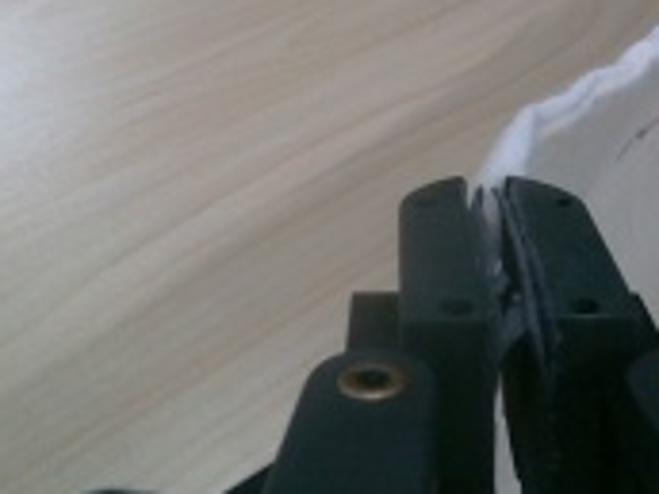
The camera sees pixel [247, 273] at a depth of twenty-five centimetres.
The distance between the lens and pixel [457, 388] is eight centimetres.
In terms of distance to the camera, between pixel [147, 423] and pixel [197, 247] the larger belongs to pixel [197, 247].
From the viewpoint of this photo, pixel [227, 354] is twenty-three centimetres away.
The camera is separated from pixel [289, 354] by twenty-three centimetres.
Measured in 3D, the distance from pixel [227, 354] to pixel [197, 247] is four centimetres.
